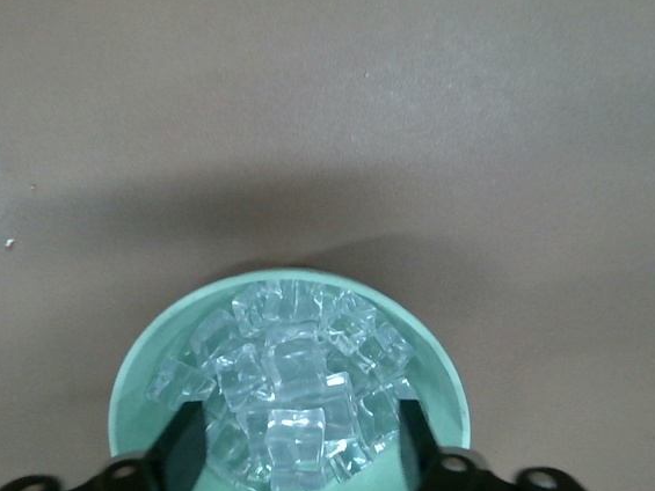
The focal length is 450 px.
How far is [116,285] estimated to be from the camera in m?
0.209

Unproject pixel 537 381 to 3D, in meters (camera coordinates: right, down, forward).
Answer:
(0.102, 0.066, 0.215)

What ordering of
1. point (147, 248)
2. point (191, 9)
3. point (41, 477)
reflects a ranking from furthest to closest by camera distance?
1. point (147, 248)
2. point (191, 9)
3. point (41, 477)

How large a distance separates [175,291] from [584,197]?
19.0cm

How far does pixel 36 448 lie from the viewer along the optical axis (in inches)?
8.92

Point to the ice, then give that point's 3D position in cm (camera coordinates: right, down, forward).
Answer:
(286,397), at (-1.7, 6.6, 19.1)

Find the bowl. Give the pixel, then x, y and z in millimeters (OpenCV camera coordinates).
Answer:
[143,382], at (-72, 54, 173)

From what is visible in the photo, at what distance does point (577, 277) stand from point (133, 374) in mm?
194

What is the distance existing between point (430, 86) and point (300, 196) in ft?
0.236

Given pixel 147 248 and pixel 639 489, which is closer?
pixel 147 248

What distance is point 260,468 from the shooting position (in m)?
0.200

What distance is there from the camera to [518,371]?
8.41 inches

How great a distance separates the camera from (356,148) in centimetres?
19.4

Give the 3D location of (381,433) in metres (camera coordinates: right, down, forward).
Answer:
(0.024, 0.082, 0.194)

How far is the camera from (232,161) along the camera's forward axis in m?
0.197

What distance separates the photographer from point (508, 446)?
0.728 feet

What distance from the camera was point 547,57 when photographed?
0.186 metres

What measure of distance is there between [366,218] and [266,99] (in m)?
0.067

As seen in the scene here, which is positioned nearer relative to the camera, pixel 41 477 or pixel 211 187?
pixel 41 477
